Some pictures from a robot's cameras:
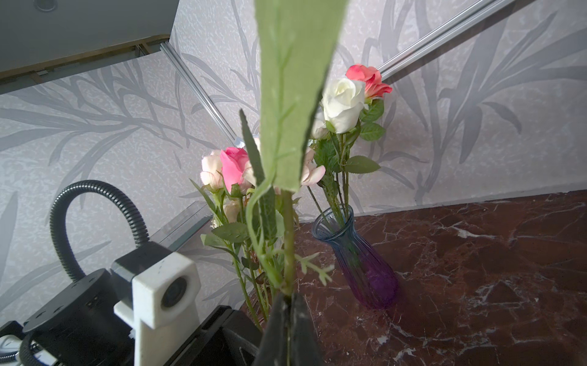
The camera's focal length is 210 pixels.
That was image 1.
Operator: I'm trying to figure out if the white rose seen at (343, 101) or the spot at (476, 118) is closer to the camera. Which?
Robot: the white rose seen at (343, 101)
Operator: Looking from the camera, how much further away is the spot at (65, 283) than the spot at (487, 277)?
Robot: about 18.9 centimeters
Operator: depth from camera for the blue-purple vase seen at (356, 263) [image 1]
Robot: about 44.2 centimeters
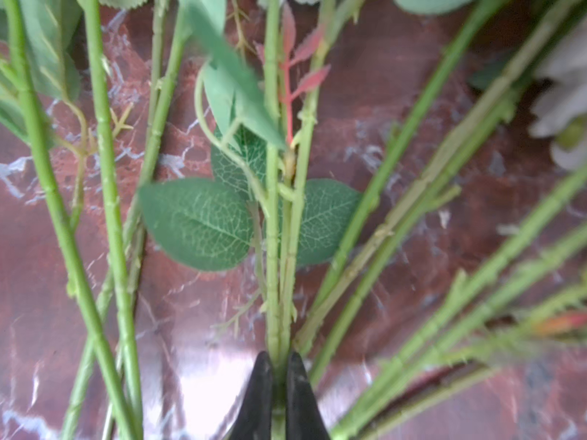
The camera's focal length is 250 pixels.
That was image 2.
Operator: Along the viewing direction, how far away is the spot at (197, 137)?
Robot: about 11.1 centimeters
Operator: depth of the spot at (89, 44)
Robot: about 8.9 centimeters
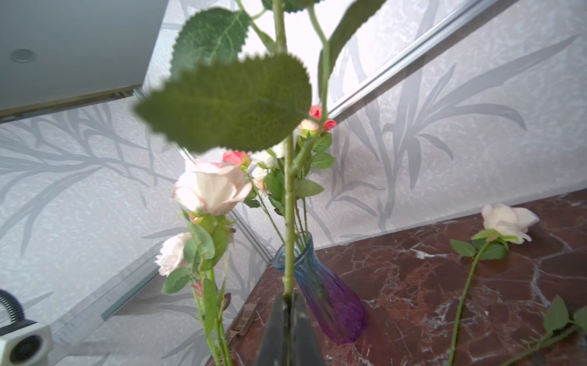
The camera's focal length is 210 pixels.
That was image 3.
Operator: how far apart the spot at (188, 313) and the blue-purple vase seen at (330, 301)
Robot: about 61.1 centimeters
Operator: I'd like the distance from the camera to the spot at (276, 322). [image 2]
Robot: about 8.9 centimeters
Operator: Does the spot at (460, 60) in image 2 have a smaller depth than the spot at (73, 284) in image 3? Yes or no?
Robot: yes
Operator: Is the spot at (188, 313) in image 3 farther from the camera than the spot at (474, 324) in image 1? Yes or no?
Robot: yes
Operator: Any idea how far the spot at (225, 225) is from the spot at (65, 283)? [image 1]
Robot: about 66.8 centimeters
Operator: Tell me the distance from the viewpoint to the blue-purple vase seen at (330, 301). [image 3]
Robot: about 43.0 centimeters
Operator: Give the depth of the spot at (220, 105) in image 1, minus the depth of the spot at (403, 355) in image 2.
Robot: 82.1 centimeters
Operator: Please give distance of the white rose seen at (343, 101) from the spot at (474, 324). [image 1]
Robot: about 41.9 centimeters
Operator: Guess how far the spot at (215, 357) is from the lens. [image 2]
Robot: about 11.3 centimeters
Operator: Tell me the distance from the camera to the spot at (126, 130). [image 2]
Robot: about 11.2 centimeters
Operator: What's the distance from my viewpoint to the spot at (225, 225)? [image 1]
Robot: about 25.7 centimeters
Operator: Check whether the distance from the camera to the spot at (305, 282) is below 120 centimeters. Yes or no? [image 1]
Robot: yes
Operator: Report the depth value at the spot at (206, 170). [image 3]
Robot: about 19.5 centimeters
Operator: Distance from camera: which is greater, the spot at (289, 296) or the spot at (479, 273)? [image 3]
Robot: the spot at (479, 273)
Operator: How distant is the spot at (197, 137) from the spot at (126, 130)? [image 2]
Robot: about 3.5 centimeters
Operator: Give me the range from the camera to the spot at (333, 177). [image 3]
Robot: about 68.4 centimeters
